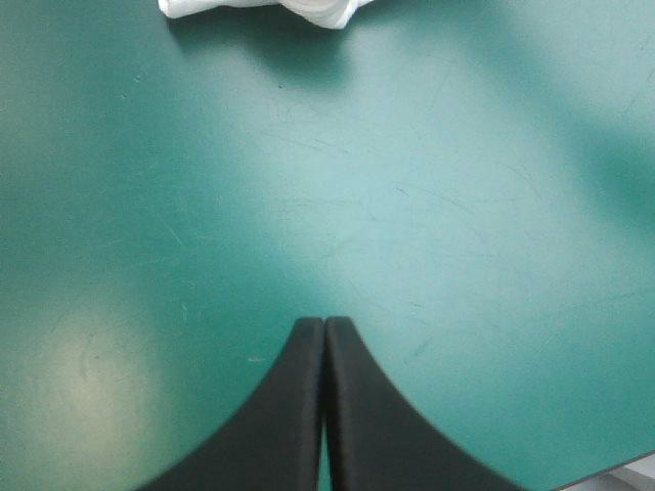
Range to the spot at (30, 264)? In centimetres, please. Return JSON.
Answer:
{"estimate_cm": 29.6}
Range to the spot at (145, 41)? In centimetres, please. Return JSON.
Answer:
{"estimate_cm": 31.5}
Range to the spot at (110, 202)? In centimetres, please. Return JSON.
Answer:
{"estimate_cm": 30.2}
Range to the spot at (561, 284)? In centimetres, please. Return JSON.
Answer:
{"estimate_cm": 30.8}
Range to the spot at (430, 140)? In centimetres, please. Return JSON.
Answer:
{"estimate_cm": 31.5}
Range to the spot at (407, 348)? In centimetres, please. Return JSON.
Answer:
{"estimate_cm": 30.0}
